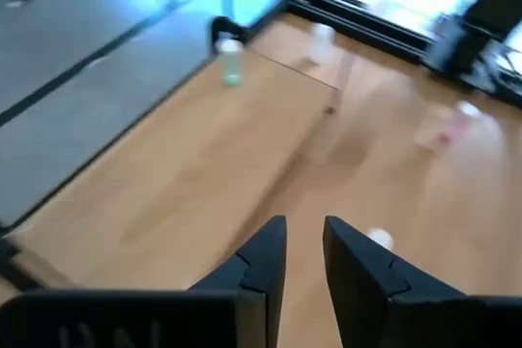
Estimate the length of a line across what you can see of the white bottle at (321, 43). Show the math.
True span ~ 6.7 cm
Opposite edges: (319, 63), (324, 24)
Span in the image = sqrt((324 - 319)**2 + (63 - 24)**2) = 39 px
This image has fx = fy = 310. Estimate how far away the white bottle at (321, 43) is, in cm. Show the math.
Depth = focal length * true span / span in the image = 310 * 6.7 / 39 = 53.3 cm
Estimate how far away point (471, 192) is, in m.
0.455
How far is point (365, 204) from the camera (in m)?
0.431
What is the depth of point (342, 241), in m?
0.082
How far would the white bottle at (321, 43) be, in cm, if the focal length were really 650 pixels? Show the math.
Depth = focal length * true span / span in the image = 650 * 6.7 / 39 = 111.7 cm
